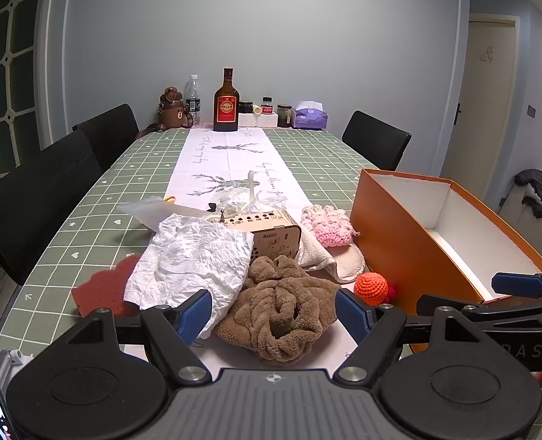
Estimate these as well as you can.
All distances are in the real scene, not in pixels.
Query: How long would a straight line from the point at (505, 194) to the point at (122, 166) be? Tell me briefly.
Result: roughly 287.8 cm
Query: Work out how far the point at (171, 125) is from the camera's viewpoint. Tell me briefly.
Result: Roughly 102.5 cm from the viewpoint.
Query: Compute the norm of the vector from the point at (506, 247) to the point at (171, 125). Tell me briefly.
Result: Somewhere around 113.8 cm.
